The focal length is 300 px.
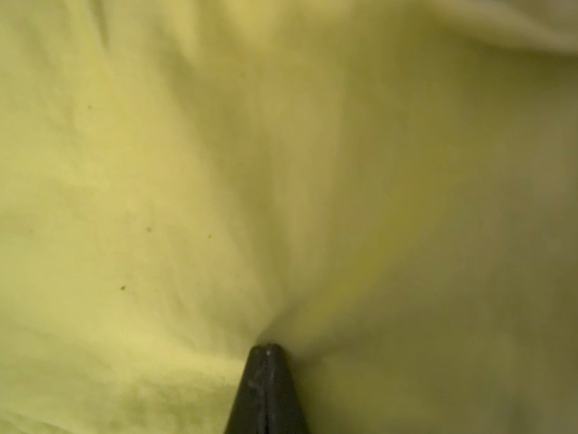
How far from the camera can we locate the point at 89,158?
0.271ft

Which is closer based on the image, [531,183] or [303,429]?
[303,429]

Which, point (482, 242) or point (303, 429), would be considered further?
point (482, 242)

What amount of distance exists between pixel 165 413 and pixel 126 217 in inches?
2.68

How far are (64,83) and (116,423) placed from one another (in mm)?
107

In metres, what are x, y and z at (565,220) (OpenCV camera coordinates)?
(0.074, 0.001, 0.090)

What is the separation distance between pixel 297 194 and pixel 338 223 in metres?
0.016

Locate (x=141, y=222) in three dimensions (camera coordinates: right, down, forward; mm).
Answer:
(-47, 2, 89)

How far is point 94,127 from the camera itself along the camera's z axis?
0.080 meters

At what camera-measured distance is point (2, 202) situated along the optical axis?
0.085 m

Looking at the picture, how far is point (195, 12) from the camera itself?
7.4 cm

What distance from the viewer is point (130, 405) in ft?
0.339

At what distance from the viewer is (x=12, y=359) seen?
9.7 cm

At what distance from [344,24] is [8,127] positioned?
10.2 centimetres

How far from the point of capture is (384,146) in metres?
0.091

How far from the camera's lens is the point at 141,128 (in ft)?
0.263

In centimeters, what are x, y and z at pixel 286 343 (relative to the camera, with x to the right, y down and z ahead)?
(-0.1, 3.9, 10.3)

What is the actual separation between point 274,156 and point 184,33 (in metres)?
0.040

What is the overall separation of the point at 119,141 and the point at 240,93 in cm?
3.8

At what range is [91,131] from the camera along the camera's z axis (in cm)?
8.0
